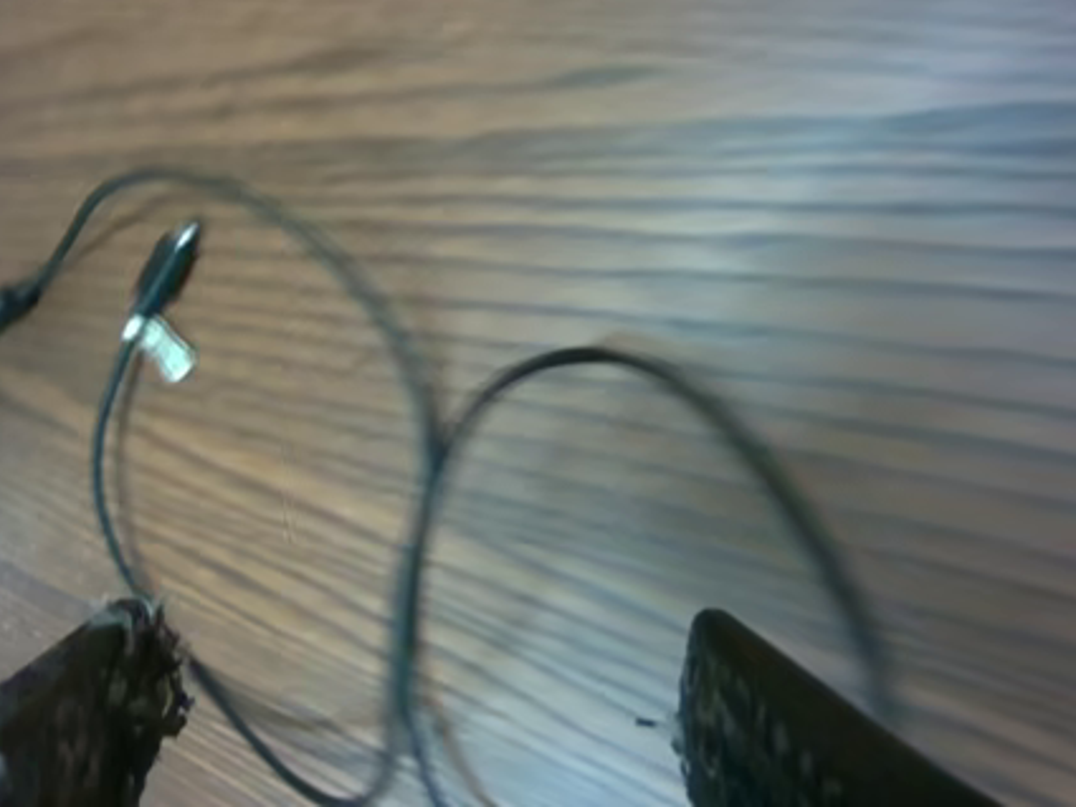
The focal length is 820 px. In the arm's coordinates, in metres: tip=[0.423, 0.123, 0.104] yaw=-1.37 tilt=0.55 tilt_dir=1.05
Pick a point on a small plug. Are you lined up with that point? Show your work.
Small plug: pixel (6, 302)
Spot straight below the gripper: (635, 461)
Error right in the image ≈ -0.215 m
Error up in the image ≈ 0.036 m
Image right, in the arm's axes = (cos(yaw), sin(yaw)) = (cos(-1.37), sin(-1.37)) = (0.199, -0.980)
Image up, in the arm's axes = (-sin(yaw), cos(yaw)) = (0.980, 0.199)
Move = error right × image right + error up × image up = -0.215 × (0.199, -0.980) + 0.036 × (0.980, 0.199) = (-0.008, 0.218) m
New position = tip + move = (0.423, 0.123) + (-0.008, 0.218) = (0.415, 0.341) m
Distance to move = √((-0.008)² + 0.218²) = 0.218 m
Lined up (within 0.02 m)? 0.218 ≥ 0.02, so no
